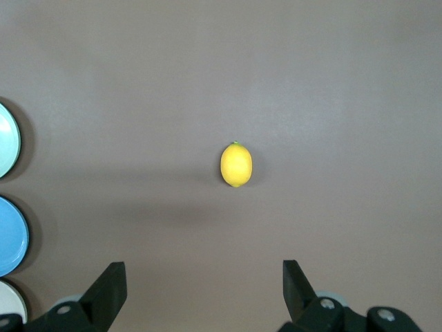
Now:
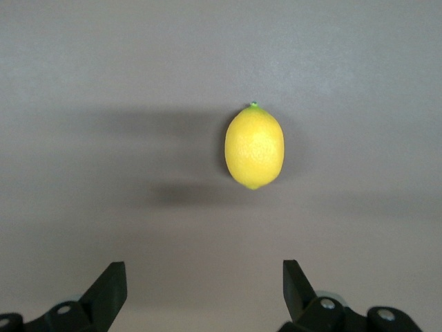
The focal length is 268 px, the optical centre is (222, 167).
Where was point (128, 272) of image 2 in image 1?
[160, 247]
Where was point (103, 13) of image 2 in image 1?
[157, 96]
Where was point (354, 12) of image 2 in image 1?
[285, 96]
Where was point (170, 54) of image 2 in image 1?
[191, 116]
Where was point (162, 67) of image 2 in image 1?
[187, 123]
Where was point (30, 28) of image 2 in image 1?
[117, 103]
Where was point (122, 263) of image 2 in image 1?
on the gripper
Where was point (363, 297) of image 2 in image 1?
[307, 259]
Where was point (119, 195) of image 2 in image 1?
[158, 195]
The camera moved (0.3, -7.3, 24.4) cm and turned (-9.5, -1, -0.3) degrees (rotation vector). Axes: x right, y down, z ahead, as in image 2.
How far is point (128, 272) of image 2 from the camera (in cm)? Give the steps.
Same point in image 1: (160, 247)
Lens distortion: small
With the camera's turn undone = (160, 247) rotated by (9.5, 1, 0.3) degrees = (167, 200)
Disparity in y = 200 - 272 = -72 px
Pixels from centre = 200 - 167 = 33 px
Depth = (focal length × move down - pixels from centre × move ahead) / disparity = (268 × (-7.3) - 33 × 24.4) / (-72) = (-1956.4 - 805.2) / (-72) = -2761.6 / (-72) = 38.4 cm
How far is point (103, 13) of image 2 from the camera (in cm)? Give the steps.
Same point in image 1: (157, 96)
Lens distortion: small
With the camera's turn undone = (157, 96) rotated by (9.5, 1, 0.3) degrees = (159, 46)
Disparity in x = 159 - 103 = 56 px
Pixels from centre = 159 - 222 = -63 px
Depth = (focal length × move right - pixels from centre × move ahead) / disparity = (268 × 0.3 - (-63) × 24.4) / 56 = (80.4 - (-1537.2)) / 56 = 1617.6 / 56 = 28.9 cm
